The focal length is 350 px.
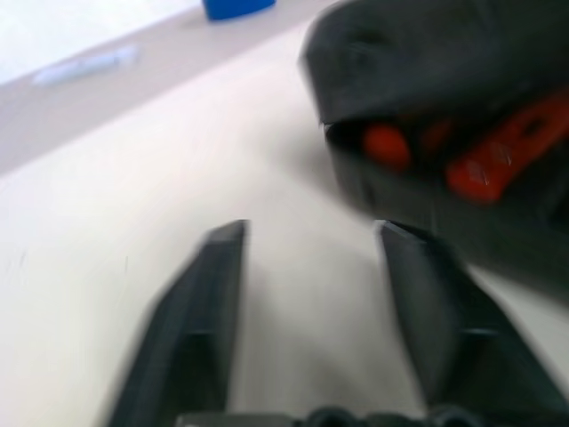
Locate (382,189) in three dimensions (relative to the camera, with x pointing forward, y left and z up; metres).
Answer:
(0.121, -0.035, 0.009)

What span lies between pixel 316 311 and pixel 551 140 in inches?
3.95

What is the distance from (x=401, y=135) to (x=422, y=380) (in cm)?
8.6

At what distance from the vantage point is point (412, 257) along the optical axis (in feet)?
0.27

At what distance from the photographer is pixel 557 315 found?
97mm

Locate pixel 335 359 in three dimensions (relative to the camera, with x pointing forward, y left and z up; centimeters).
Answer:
(9.7, -1.5, -4.0)

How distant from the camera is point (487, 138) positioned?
126 mm

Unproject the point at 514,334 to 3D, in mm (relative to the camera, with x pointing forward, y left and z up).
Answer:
(66, -44, -23)

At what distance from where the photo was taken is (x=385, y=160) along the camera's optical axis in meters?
0.13

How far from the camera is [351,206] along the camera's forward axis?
14.6cm

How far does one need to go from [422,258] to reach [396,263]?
0.02m

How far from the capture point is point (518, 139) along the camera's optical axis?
122 millimetres

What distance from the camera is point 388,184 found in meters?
0.12

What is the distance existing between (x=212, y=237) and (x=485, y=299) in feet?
0.21

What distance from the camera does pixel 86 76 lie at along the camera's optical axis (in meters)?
0.45

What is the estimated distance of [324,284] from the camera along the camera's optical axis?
0.395 ft
